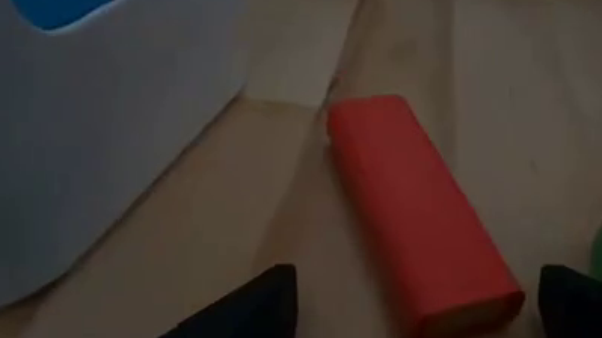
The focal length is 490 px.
Question: Suppose the image were accidentally flipped top-to-bottom. On which side of centre would the blue block near 55,3 then be, right or left?
[a] right [b] left
Answer: b

Question: Swinging the camera to the right, is the red bar block near 456,298 lost from view earlier or later than the middle of the current shot?
[a] later [b] earlier
Answer: a

Question: When shrinking the frame from the right edge only, which survives the crop longest, the red bar block near 456,298 or the blue block near 55,3?
[a] the red bar block [b] the blue block
Answer: b

